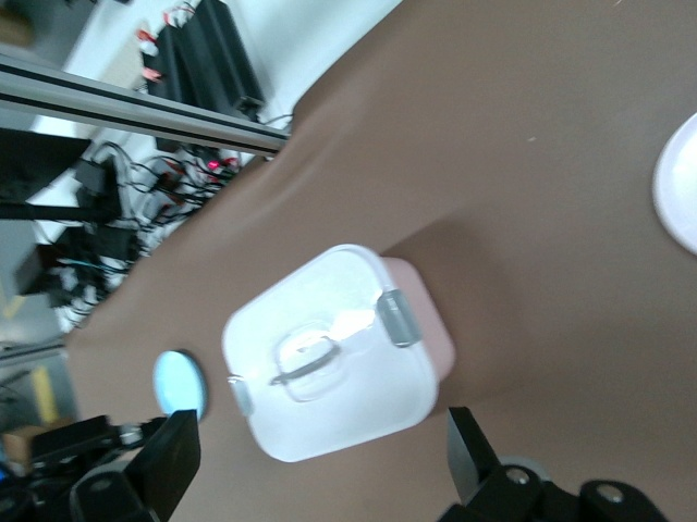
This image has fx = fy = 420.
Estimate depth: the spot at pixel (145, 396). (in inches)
It's about 44.0 inches away.
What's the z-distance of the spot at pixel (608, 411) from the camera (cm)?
Roughly 50.3 centimetres from the viewpoint.
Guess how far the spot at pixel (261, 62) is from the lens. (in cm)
79.9 centimetres, roughly.
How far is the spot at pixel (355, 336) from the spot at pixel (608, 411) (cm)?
Estimated: 31.8 centimetres.
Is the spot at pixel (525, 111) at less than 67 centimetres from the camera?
yes
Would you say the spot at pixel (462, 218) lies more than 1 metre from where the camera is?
no
